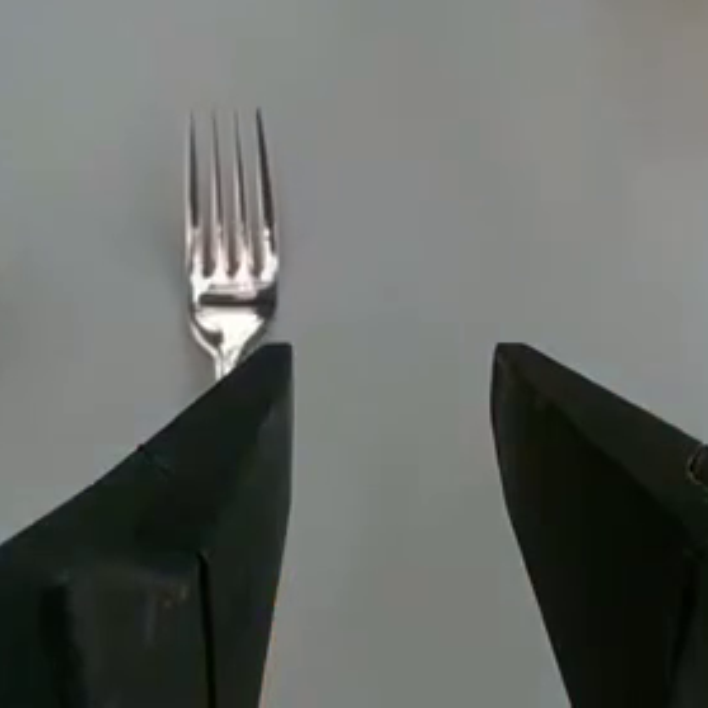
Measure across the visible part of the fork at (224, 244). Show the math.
Actual size: about 2.5 cm
Endpoints: (186, 244), (277, 244)
Apparent size = 277 - 186 = 91 px
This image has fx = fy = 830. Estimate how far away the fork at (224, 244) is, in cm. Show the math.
Depth = focal length * actual size / apparent size = 830 * 2.5 / 91 = 22.8 cm
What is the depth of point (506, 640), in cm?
18.4
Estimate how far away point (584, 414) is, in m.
0.085
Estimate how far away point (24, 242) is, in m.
0.228
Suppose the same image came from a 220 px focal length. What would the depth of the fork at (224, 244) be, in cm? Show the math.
Depth = focal length * actual size / apparent size = 220 * 2.5 / 91 = 6.0 cm
